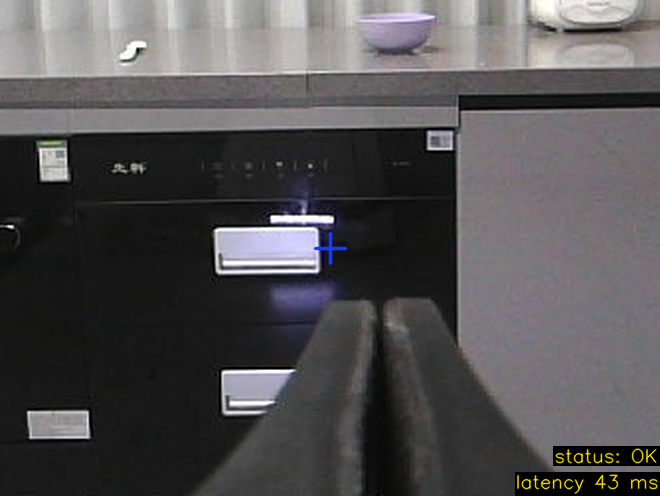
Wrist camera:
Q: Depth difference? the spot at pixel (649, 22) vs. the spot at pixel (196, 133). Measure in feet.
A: 1.4 ft.
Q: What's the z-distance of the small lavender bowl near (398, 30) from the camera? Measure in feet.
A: 5.1 ft.
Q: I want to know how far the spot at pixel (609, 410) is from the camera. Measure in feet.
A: 5.2 ft.
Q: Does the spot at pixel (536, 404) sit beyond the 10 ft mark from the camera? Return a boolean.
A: False
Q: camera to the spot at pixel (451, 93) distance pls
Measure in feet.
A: 4.7 ft.
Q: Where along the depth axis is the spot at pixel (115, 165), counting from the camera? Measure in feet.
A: 4.9 ft.
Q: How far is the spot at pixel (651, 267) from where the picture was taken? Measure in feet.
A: 4.9 ft.
